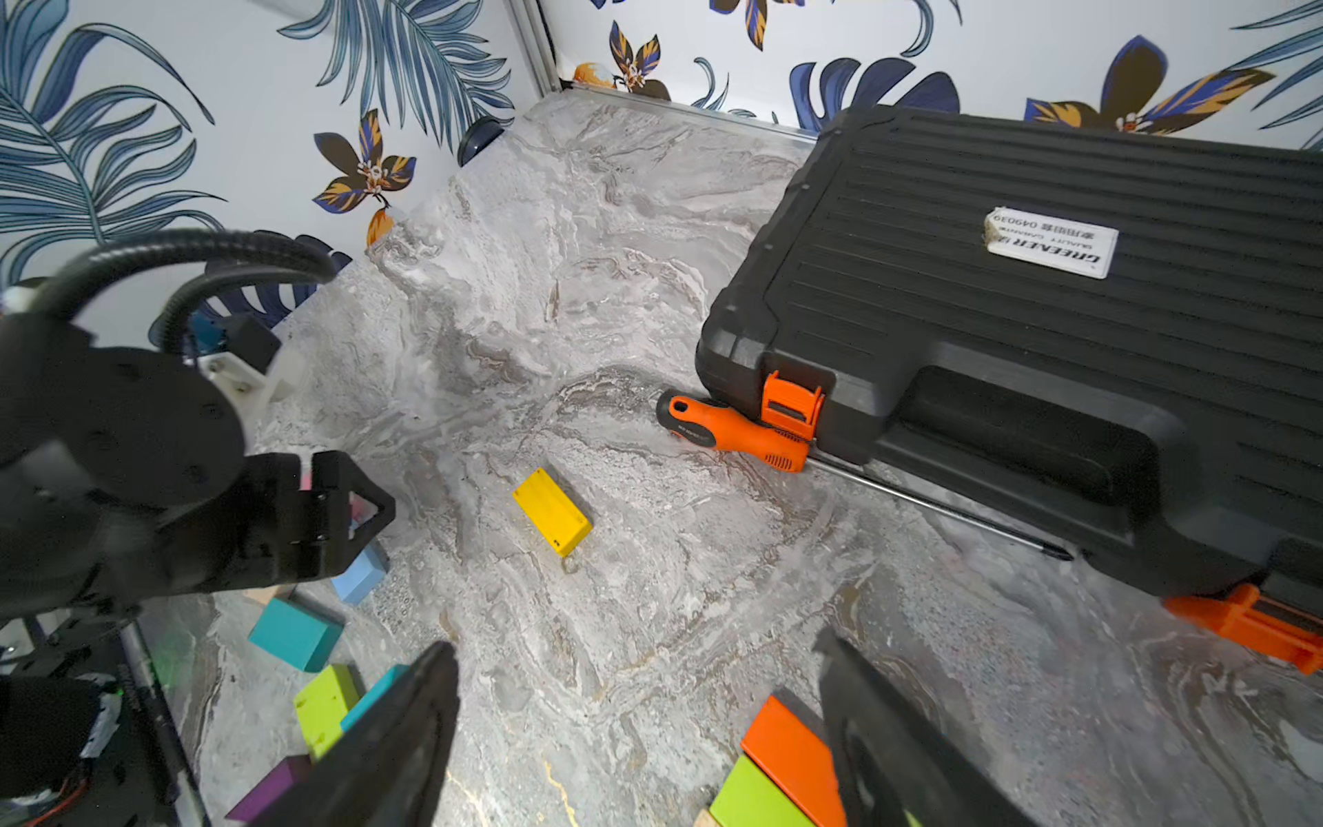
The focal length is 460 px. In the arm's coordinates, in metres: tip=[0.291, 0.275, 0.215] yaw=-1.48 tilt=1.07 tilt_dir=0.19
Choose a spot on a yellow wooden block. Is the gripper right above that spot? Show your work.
Yellow wooden block: at (558, 518)
Going straight down, the gripper lands at: (706, 716)
Gap right in the picture ~ -0.095 m
Gap up in the picture ~ 0.110 m
Picture right, in the arm's axes = (cos(yaw), sin(yaw)) = (cos(-1.48), sin(-1.48)) = (0.091, -0.996)
Picture up, in the arm's axes = (-sin(yaw), cos(yaw)) = (0.996, 0.091)
Move = gap right * picture right + gap up * picture up = -0.095 * (0.091, -0.996) + 0.110 * (0.996, 0.091) = (0.101, 0.105) m
Target = tip + move = (0.291, 0.275) + (0.101, 0.105) = (0.392, 0.380) m
Length of the move = sqrt(0.101**2 + 0.105**2) = 0.146 m
Lined up (within 0.02 m)? 0.146 >= 0.02, so no
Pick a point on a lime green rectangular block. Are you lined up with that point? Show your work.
Lime green rectangular block: at (751, 802)
Going straight down, the gripper lands at: (706, 716)
Gap right in the picture ~ 0.020 m
Gap up in the picture ~ -0.034 m
Picture right, in the arm's axes = (cos(yaw), sin(yaw)) = (cos(-1.48), sin(-1.48)) = (0.091, -0.996)
Picture up, in the arm's axes = (-sin(yaw), cos(yaw)) = (0.996, 0.091)
Move = gap right * picture right + gap up * picture up = 0.020 * (0.091, -0.996) + (-0.034) * (0.996, 0.091) = (-0.032, -0.023) m
Target = tip + move = (0.291, 0.275) + (-0.032, -0.023) = (0.259, 0.252) m
Length of the move = sqrt((-0.032)**2 + (-0.023)**2) = 0.039 m
Lined up (within 0.02 m)? 0.039 >= 0.02, so no
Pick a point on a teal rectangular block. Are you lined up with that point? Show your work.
Teal rectangular block: at (291, 632)
Going straight down, the gripper lands at: (706, 716)
Gap right in the picture ~ -0.284 m
Gap up in the picture ~ 0.046 m
Picture right, in the arm's axes = (cos(yaw), sin(yaw)) = (cos(-1.48), sin(-1.48)) = (0.091, -0.996)
Picture up, in the arm's axes = (-sin(yaw), cos(yaw)) = (0.996, 0.091)
Move = gap right * picture right + gap up * picture up = -0.284 * (0.091, -0.996) + 0.046 * (0.996, 0.091) = (0.020, 0.287) m
Target = tip + move = (0.291, 0.275) + (0.020, 0.287) = (0.311, 0.562) m
Length of the move = sqrt(0.020**2 + 0.287**2) = 0.288 m
Lined up (within 0.02 m)? 0.288 >= 0.02, so no
